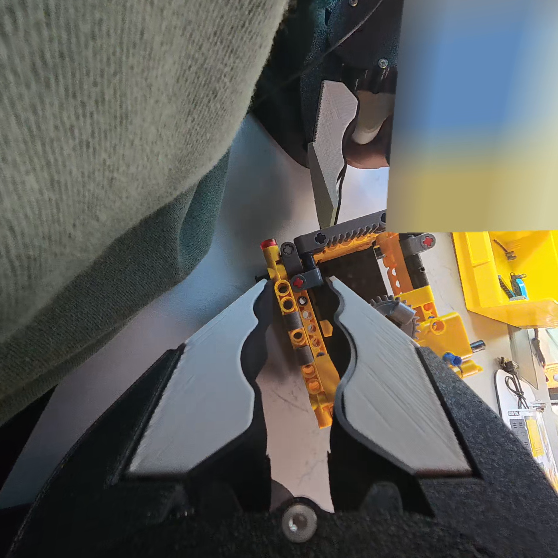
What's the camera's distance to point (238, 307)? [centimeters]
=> 11.4 centimeters
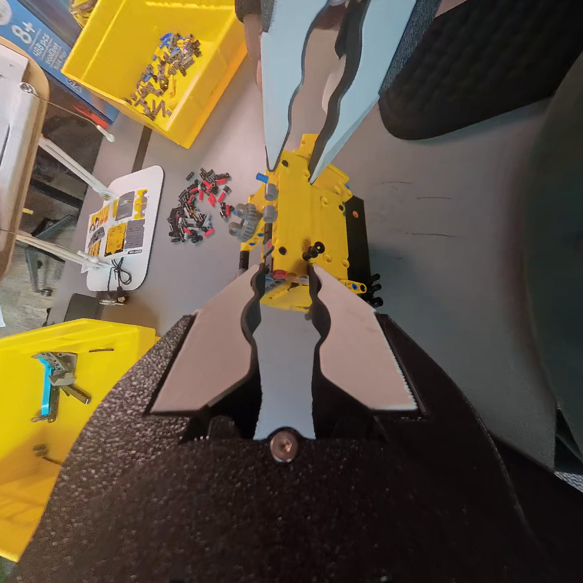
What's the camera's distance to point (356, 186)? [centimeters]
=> 27.4 centimeters
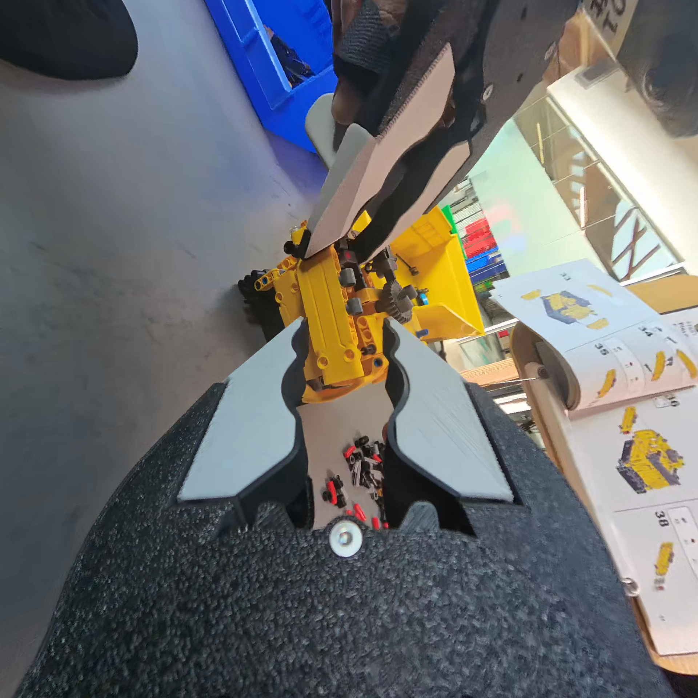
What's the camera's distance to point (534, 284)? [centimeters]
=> 34.0 centimeters
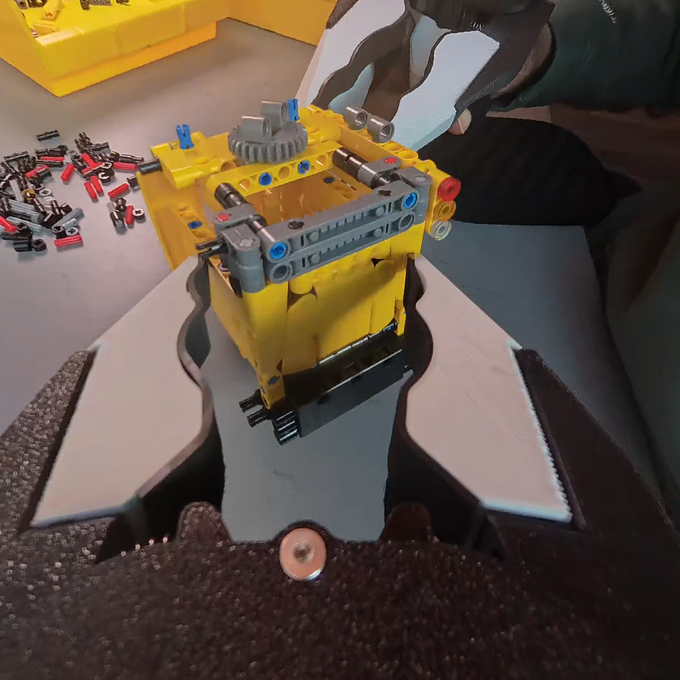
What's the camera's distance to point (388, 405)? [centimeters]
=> 23.7 centimeters
